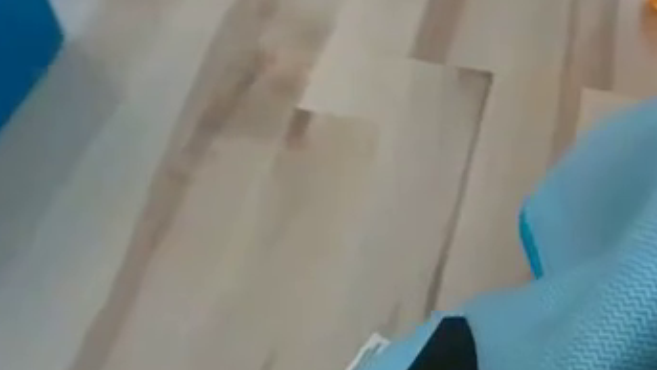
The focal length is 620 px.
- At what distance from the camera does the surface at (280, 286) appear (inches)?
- 10.0 inches or so.
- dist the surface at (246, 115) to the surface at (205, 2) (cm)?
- My estimate is 8.5 centimeters.
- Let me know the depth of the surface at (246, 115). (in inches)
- Roughly 12.1 inches.
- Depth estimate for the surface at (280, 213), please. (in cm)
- Around 27.4 centimeters.
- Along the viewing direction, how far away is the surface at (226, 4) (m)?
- It's 0.353 meters away.
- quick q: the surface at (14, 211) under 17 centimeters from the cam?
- no
